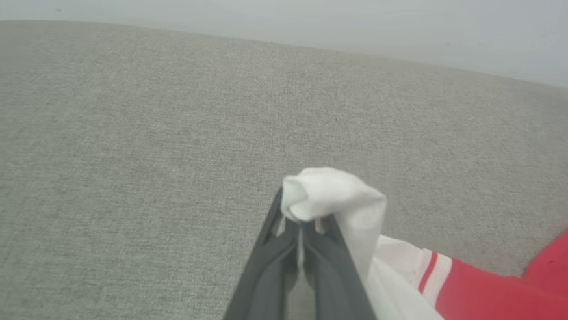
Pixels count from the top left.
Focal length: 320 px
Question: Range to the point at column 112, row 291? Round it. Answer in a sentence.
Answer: The camera sees the point at column 112, row 291 at a depth of 0.17 m.

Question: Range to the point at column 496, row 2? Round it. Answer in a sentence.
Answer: The camera sees the point at column 496, row 2 at a depth of 0.51 m.

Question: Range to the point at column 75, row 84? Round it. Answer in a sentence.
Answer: The camera sees the point at column 75, row 84 at a depth of 0.29 m.

